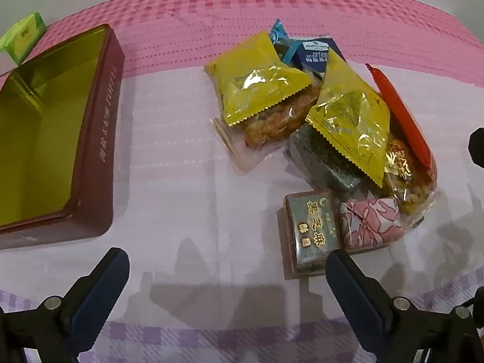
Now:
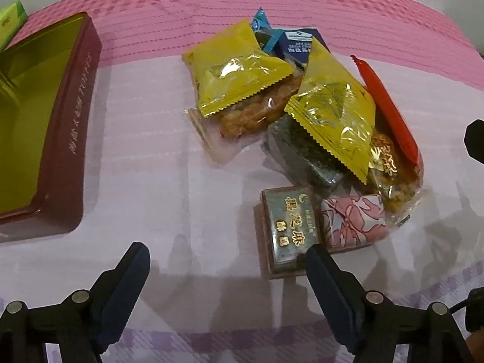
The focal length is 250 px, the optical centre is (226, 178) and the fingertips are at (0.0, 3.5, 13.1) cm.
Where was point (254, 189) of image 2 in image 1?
[277, 194]
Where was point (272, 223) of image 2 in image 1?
[295, 225]
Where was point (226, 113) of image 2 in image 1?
[250, 123]
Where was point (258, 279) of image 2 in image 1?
[280, 278]
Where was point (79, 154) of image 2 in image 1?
[108, 162]
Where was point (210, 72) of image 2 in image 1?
[233, 83]
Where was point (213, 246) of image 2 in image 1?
[239, 248]
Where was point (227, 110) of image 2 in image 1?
[250, 120]
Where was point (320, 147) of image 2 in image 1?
[338, 153]
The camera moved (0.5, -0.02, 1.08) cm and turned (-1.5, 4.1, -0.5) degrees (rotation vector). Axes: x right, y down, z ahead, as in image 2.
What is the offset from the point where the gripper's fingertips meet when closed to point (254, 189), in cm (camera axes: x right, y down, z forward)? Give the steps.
In image 1: (277, 194)
Lens distortion: small
Corrected for the turn = (277, 194) rotated by (1.5, -4.1, 0.5) degrees = (258, 188)
Disparity in x = 258 - 254 = 4 px, too small to triangulate
Depth by eye ≈ 16.7 cm
Right of the camera = (x - centre x) × depth / focal length = (254 - 226) × 16.7 / 250 = 1.9 cm
Down from the camera = (y - centre y) × depth / focal length = (189 - 178) × 16.7 / 250 = 0.7 cm
Offset = (right, down, depth) - fingertips = (1.9, 0.7, 16.7) - (0.0, 3.5, 13.1) = (1.9, -2.8, 3.6) cm
Between the fingers? no
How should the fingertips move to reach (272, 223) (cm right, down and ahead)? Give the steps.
In image 1: (295, 225)
Lens distortion: small
Corrected for the turn = (295, 225) rotated by (1.5, -4.1, 0.5) degrees = (275, 218)
Disparity in y = 218 - 223 = -5 px, too small to triangulate
Depth by eye ≈ 13.4 cm
Right of the camera = (x - centre x) × depth / focal length = (272 - 226) × 13.4 / 250 = 2.5 cm
Down from the camera = (y - centre y) × depth / focal length = (223 - 178) × 13.4 / 250 = 2.4 cm
Offset = (right, down, depth) - fingertips = (2.5, 2.4, 13.4) - (0.0, 3.5, 13.1) = (2.5, -1.1, 0.3) cm
Between the fingers? maybe
